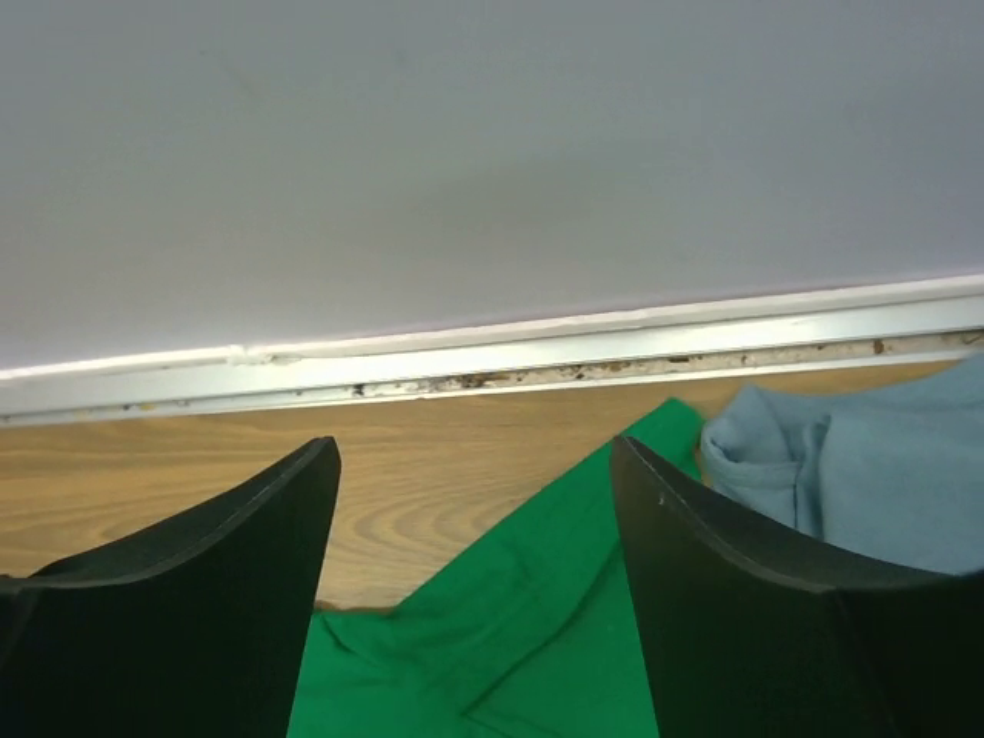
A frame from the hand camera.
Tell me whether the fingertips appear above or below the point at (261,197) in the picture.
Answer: below
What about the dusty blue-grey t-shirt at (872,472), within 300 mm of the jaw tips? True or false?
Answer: true
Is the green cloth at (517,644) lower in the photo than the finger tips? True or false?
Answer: true
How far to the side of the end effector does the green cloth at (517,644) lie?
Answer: right: 1.5 cm
